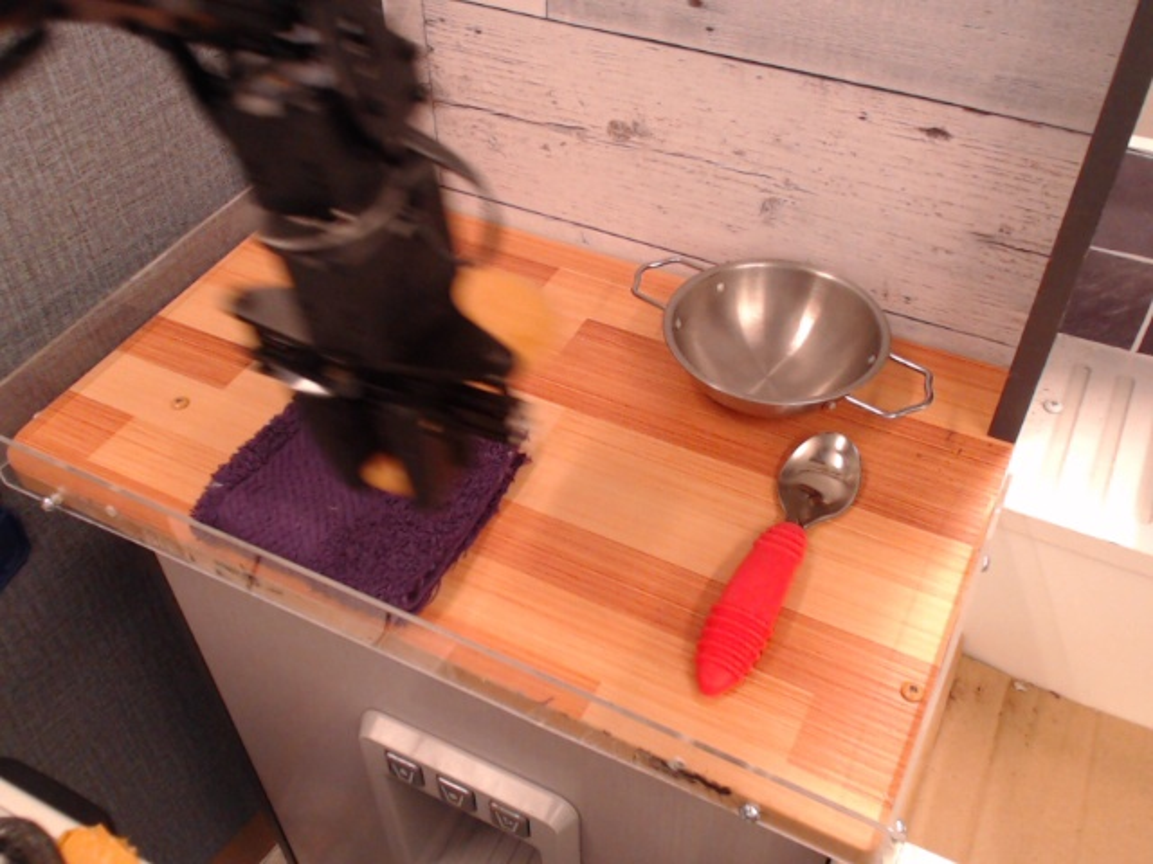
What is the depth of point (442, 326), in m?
0.316
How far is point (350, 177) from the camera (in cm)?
27.6
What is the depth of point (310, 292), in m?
0.303
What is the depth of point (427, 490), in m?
0.343
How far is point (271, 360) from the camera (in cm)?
34.9
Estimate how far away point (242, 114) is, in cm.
26.3
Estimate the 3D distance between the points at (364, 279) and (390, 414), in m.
0.045
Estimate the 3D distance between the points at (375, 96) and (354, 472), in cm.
13.5
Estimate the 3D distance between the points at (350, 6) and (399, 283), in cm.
8.0
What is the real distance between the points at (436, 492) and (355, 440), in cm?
3.5
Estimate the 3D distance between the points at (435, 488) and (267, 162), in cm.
11.4
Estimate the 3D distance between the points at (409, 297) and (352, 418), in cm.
5.5
